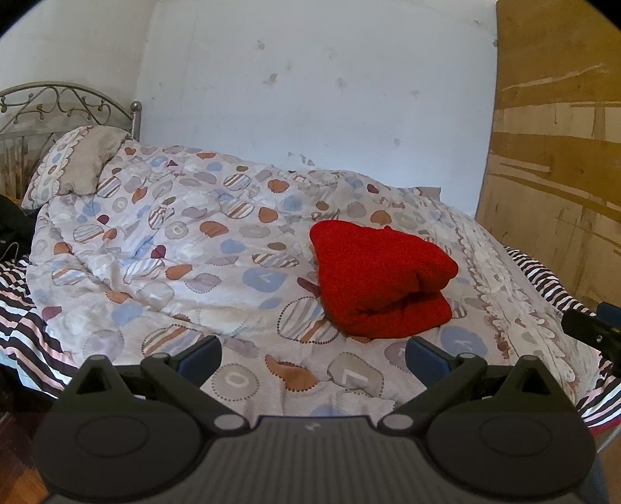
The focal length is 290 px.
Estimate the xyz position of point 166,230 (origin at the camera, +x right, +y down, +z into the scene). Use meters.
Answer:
(-0.309, -0.080, 0.541)

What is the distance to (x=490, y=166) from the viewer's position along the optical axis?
1437 millimetres

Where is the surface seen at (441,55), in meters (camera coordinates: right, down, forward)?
(0.766, -1.290, 1.259)

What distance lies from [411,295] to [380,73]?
1531mm

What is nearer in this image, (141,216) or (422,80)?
(141,216)

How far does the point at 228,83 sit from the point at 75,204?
1257 mm

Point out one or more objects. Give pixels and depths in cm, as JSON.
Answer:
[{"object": "red garment", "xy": [377, 279], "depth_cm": 34.6}, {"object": "patterned quilt", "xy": [174, 248], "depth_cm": 51.2}]

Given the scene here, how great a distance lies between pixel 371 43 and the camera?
1.27 metres

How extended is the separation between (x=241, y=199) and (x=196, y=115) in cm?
126.9

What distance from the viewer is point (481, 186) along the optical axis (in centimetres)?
155.9

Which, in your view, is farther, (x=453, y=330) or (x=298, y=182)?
(x=298, y=182)

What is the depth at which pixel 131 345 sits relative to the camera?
0.944ft

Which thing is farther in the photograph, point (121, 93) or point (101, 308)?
point (121, 93)

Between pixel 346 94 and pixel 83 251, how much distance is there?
1.51m

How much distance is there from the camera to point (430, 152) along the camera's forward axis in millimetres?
1518

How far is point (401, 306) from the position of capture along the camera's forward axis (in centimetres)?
37.6

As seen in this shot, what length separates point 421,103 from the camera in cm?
140.4

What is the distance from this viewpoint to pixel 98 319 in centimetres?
31.7
